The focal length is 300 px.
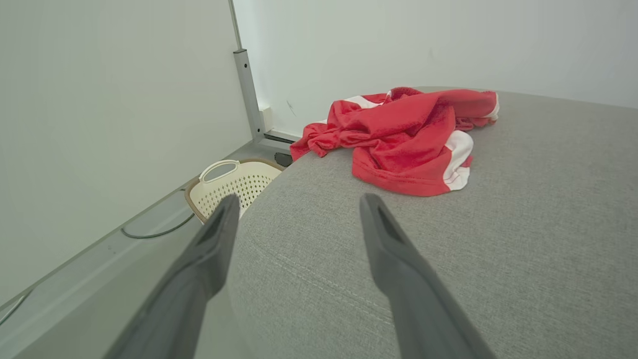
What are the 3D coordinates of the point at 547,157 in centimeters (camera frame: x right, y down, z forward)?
(24.3, -2.3, 32.9)

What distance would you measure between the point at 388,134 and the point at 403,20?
50.2 centimetres

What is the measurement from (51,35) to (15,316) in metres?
0.60

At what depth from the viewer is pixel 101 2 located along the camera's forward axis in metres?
0.58

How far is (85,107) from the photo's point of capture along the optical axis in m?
0.59

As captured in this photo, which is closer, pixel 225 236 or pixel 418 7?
pixel 225 236

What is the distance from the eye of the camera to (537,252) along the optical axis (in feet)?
0.80

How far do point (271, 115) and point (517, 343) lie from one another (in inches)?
38.82

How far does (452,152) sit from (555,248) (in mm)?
121

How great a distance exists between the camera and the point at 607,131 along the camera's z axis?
1.193 ft

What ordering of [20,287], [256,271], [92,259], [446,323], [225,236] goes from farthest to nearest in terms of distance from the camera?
[92,259], [20,287], [256,271], [225,236], [446,323]

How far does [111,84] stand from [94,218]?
1.017ft

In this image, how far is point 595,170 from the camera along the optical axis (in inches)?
11.94

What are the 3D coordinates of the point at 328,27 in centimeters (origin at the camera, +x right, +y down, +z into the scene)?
(2.7, -40.7, 82.1)

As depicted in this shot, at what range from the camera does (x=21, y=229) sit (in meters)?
0.53

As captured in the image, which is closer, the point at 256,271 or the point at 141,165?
the point at 256,271

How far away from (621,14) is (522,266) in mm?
581

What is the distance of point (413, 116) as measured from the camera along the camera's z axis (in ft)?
1.12

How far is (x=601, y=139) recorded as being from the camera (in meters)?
0.35

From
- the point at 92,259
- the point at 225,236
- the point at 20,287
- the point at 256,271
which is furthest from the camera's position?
the point at 92,259

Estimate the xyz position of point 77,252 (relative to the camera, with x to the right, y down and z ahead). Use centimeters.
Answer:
(-55.8, 16.7, 63.0)

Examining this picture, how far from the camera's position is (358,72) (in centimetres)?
83.3

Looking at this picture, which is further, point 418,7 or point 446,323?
point 418,7
